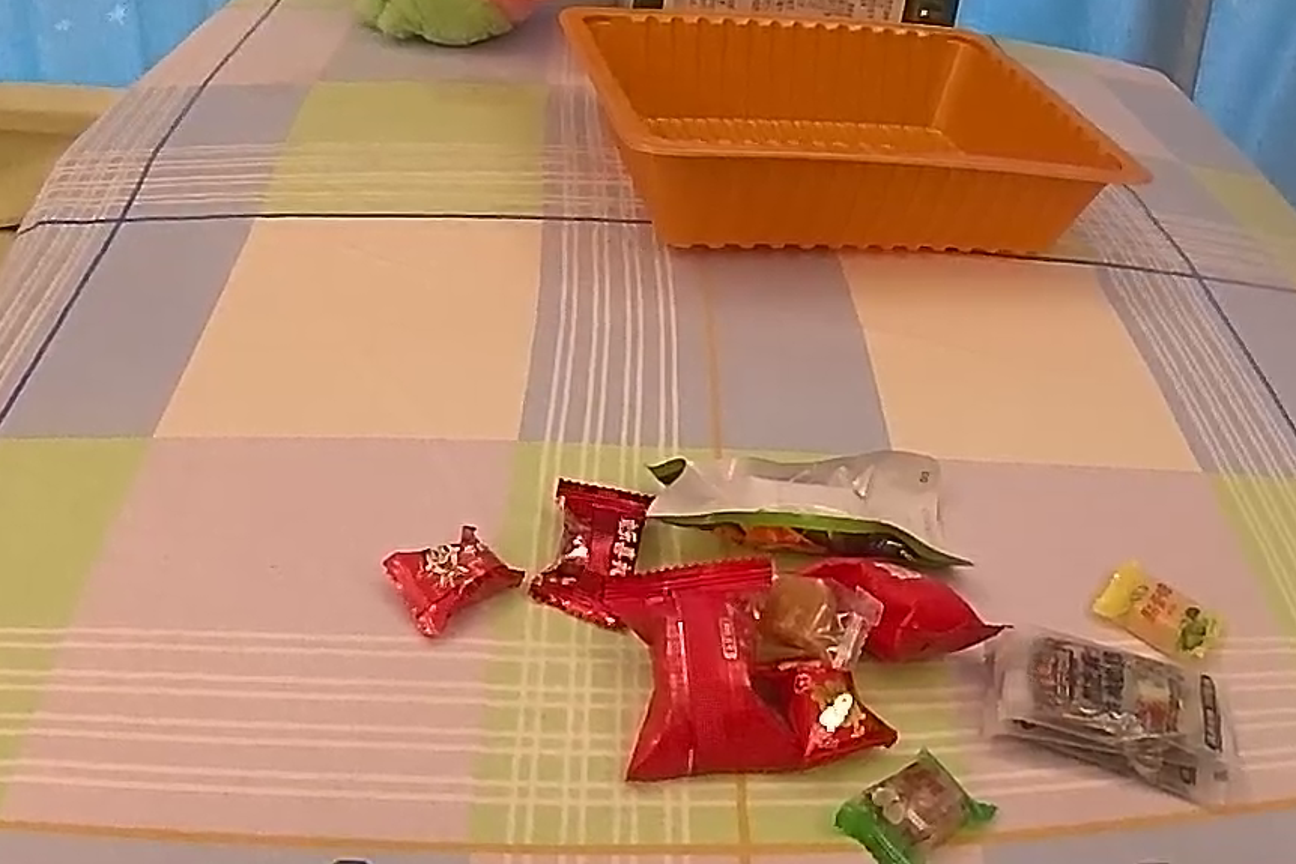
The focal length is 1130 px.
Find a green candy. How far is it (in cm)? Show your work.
Location: (914, 812)
Endpoints: (870, 854), (954, 775)
Apparent size = sqrt((954 - 870)^2 + (854 - 775)^2) = 115 px
Physical size ≈ 3.4 cm
Depth = focal length * physical size / apparent size = 1130 * 3.4 / 115 = 33.4 cm
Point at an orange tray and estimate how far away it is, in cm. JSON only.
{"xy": [726, 211], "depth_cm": 50.4}
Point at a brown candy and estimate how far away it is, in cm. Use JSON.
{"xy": [805, 621], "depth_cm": 34.9}
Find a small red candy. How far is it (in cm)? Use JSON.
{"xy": [827, 706], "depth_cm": 33.2}
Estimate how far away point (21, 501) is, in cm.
36.0
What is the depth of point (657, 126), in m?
0.621
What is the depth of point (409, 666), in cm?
34.3
